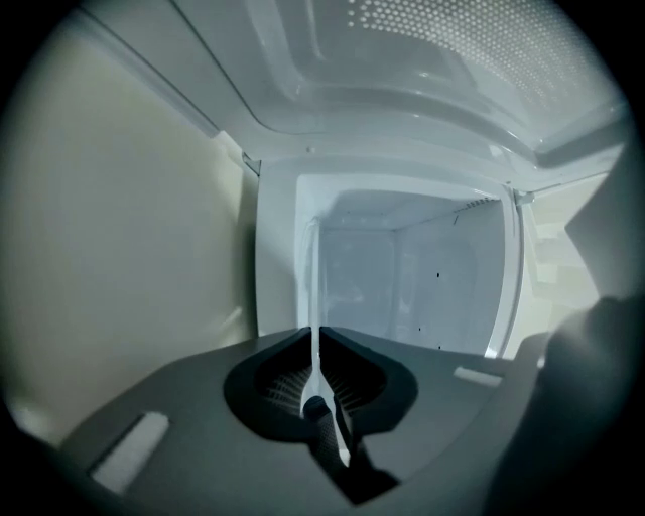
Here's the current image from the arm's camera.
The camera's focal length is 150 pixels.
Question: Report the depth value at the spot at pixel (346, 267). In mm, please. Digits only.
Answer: 348

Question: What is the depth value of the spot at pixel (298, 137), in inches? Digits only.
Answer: 2.7

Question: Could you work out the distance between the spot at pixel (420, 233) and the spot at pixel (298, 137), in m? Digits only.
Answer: 0.249

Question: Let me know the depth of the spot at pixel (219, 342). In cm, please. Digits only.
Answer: 9.0

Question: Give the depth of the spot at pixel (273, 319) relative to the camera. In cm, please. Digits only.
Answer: 10.1

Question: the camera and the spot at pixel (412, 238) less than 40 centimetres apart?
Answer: yep

